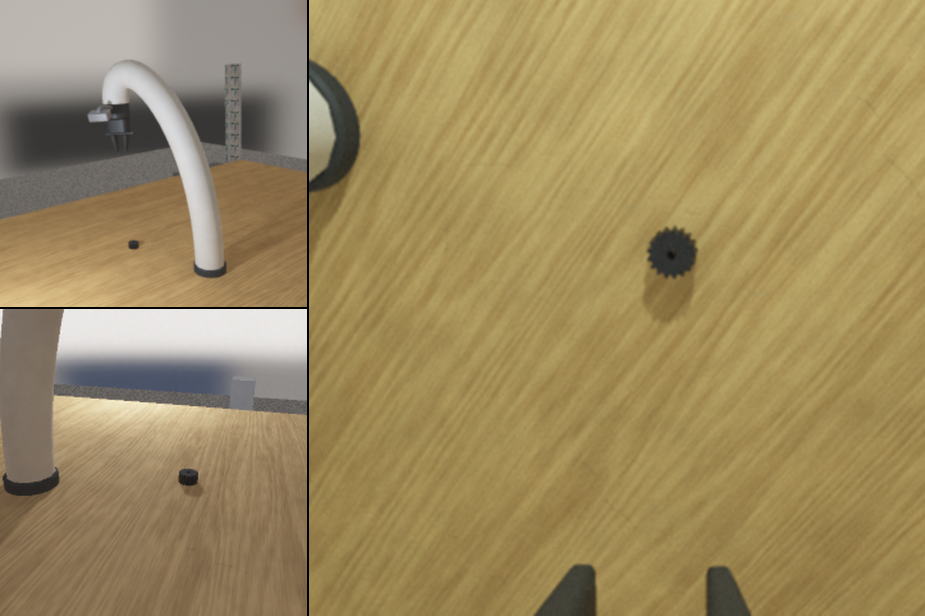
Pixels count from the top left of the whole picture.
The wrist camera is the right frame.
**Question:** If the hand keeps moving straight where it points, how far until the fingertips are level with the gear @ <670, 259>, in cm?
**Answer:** Something like 29.1 centimeters.

